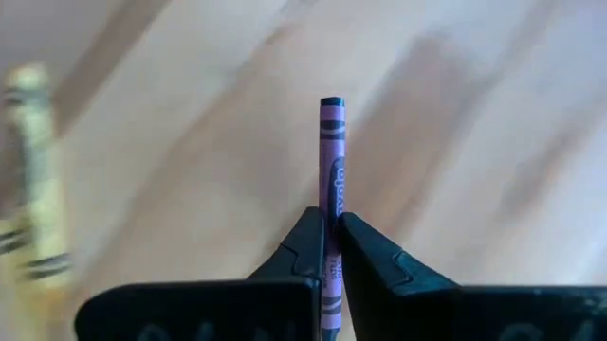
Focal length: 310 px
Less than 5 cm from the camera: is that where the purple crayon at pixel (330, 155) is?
no
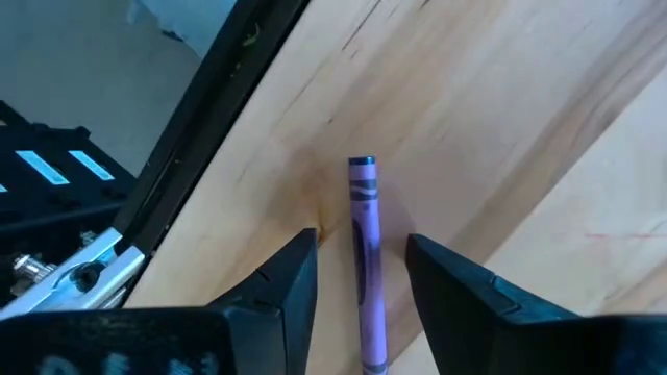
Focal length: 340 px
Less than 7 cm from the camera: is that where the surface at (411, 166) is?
no
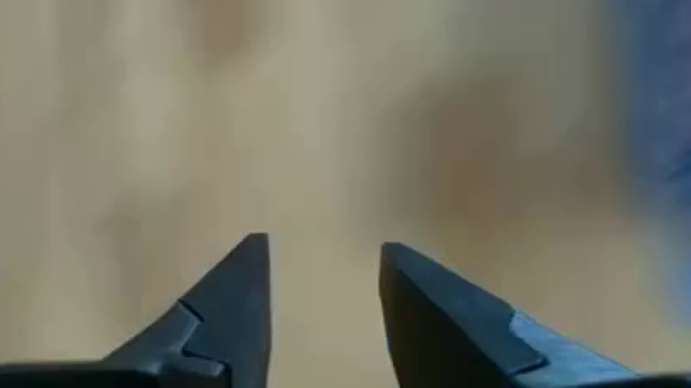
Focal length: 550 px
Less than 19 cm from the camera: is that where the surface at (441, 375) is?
yes
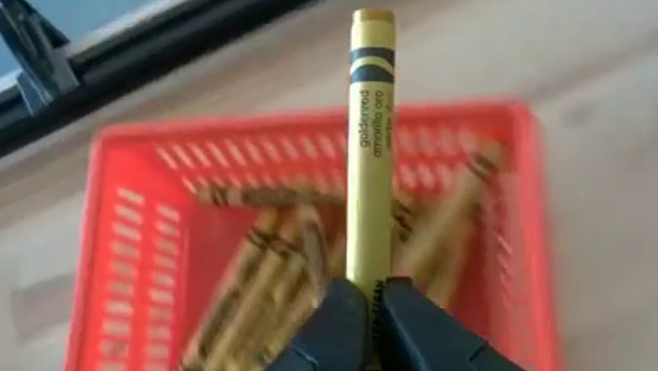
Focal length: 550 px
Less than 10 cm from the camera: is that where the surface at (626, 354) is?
no
